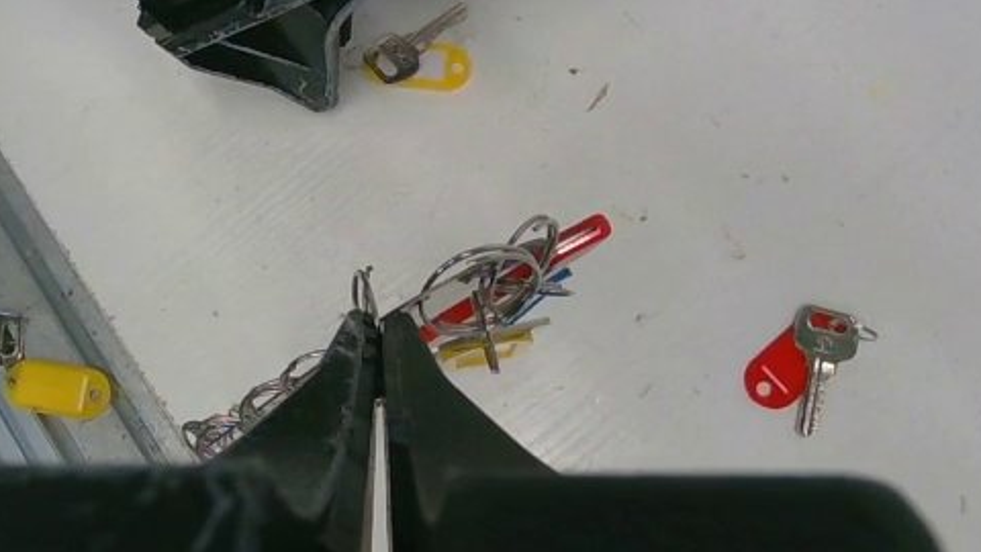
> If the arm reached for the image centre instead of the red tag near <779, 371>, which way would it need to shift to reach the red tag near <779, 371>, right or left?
Right.
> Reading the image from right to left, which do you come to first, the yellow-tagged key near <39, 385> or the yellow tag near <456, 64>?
The yellow tag.
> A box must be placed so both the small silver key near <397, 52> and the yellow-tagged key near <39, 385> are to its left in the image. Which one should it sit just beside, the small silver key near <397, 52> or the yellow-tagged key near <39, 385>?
The small silver key.
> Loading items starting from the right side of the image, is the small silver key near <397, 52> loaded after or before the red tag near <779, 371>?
After.
